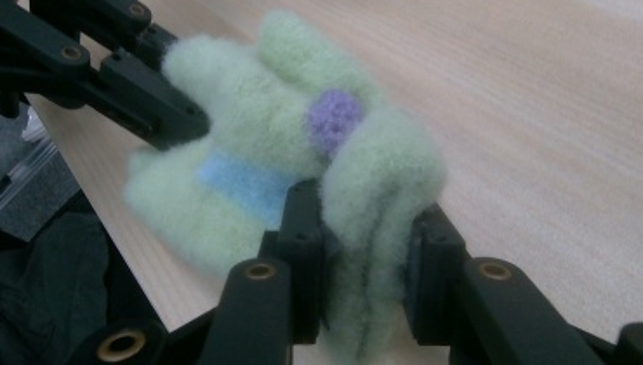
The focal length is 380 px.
Query: Need depth of the point at [430, 99] from the camera. Give it in cm. No need to be exact. Leave out the unit.
Result: 14
Query: Can you tell how far the point at [54, 282] is from the camera (cm)? No need to be exact. Leave out the unit.
Result: 27
Query: What's the length of the vector from the point at [54, 282] to the point at [89, 265] (cm)? No need to be exact. Leave out the unit.
Result: 4
Query: Find out if the point at [539, 106] is farther than 30 cm from the camera
(yes/no)
Result: No
Query: depth from camera for the point at [640, 238]
Give it in cm. No need to be exact. Leave out the unit.
Result: 11
Query: In this picture, how far from the camera is the point at [89, 265] (cm)? No need to be exact. Leave out the unit.
Result: 26
Query: Depth reading at the point at [628, 185] (cm)? No need to be exact. Leave out the unit.
Result: 11
